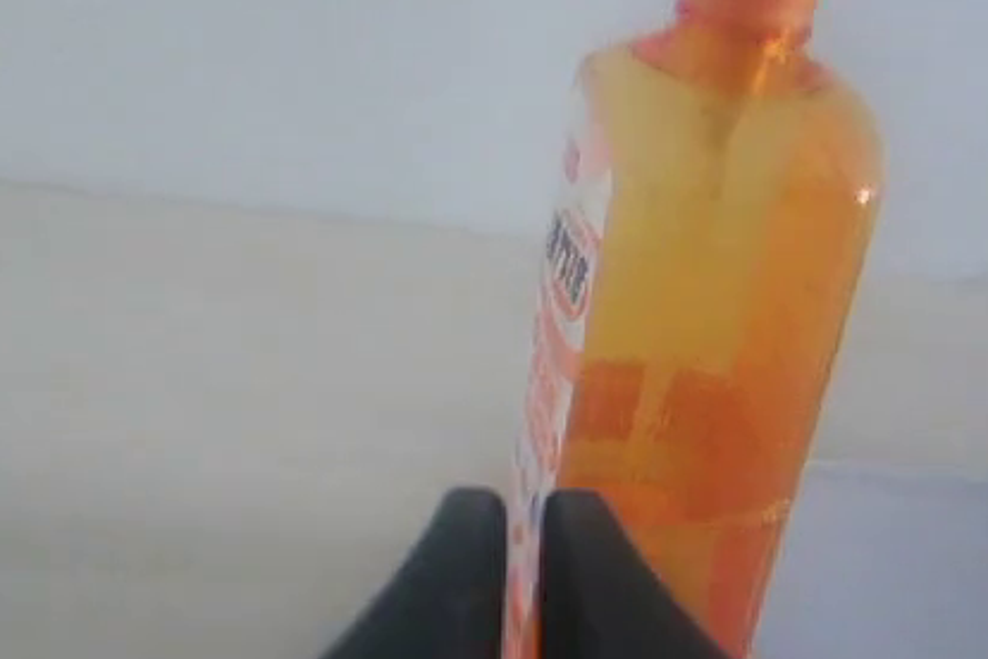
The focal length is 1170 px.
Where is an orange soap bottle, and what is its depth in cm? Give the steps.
Position in the image: (702, 330)
Endpoints: (549, 224), (855, 286)
Size in the image = sqrt((855 - 549)**2 + (286 - 224)**2) = 312 px
True size ~ 8.9 cm
Distance = focal length * true size / size in the image = 1170 * 8.9 / 312 = 33.4 cm
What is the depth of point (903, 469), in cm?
53.7
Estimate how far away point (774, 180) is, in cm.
29.6
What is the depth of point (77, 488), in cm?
44.2
